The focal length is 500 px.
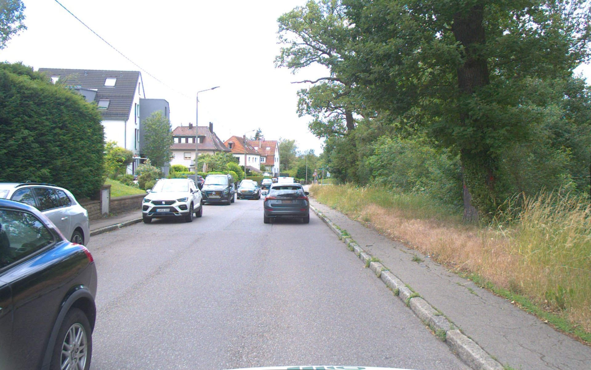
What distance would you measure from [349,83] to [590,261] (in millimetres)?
8727

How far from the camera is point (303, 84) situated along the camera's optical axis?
1862 inches

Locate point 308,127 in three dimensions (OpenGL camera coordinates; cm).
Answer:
(83, 545, -5206)

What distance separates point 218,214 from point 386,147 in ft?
48.0

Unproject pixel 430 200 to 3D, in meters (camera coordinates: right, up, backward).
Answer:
(5.56, -0.75, -21.31)

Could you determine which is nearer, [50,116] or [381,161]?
[50,116]

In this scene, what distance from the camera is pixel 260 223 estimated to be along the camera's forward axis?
765 inches

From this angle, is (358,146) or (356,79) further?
(358,146)

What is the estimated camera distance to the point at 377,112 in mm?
14351

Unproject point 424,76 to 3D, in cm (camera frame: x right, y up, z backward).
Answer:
(408, 329, -1634)

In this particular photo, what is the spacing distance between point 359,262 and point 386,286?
2.40 m

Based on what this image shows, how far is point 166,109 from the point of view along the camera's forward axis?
6315 cm

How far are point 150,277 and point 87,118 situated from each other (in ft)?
36.4

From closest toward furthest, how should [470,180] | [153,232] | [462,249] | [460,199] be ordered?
[462,249], [470,180], [153,232], [460,199]

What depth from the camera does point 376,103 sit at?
14082mm

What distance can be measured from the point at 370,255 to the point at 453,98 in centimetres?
860

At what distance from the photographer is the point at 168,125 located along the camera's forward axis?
59.5 metres

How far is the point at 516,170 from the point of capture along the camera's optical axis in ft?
55.8

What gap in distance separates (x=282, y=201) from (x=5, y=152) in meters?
8.64

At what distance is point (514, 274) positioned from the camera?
23.8ft

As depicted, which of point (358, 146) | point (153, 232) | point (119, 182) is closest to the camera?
point (153, 232)

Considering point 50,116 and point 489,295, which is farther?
point 50,116

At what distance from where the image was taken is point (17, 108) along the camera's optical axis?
12776mm
